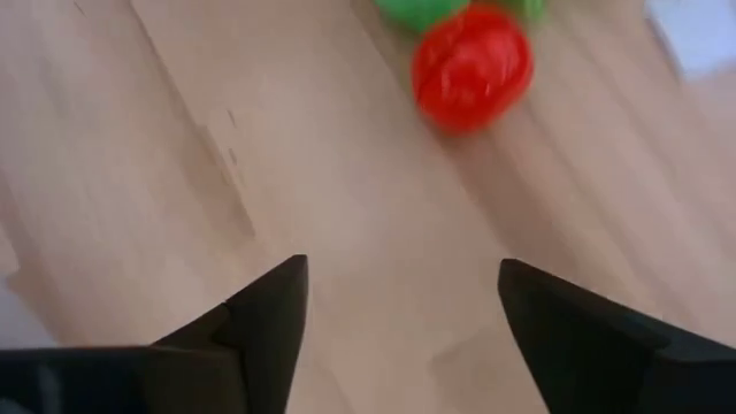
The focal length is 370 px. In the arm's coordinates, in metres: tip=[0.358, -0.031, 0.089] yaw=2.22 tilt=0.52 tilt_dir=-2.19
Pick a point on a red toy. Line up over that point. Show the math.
Red toy: at (470, 67)
Spot straight below the gripper: (413, 267)
Gap right in the image: about 0.027 m
Gap up in the image: about 0.084 m
Image right, in the arm's axes = (cos(yaw), sin(yaw)) = (cos(2.22), sin(2.22)) = (-0.605, 0.797)
Image up, in the arm's axes = (-sin(yaw), cos(yaw)) = (-0.797, -0.605)
Move = gap right * image right + gap up * image up = 0.027 * (-0.605, 0.797) + 0.084 * (-0.797, -0.605) = (-0.083, -0.029) m
New position = tip + move = (0.358, -0.031) + (-0.083, -0.029) = (0.275, -0.060) m
Length of the move = sqrt((-0.083)^2 + (-0.029)^2) = 0.088 m
Lined up before moving (within 0.02 m)? 0.088 >= 0.02, so no
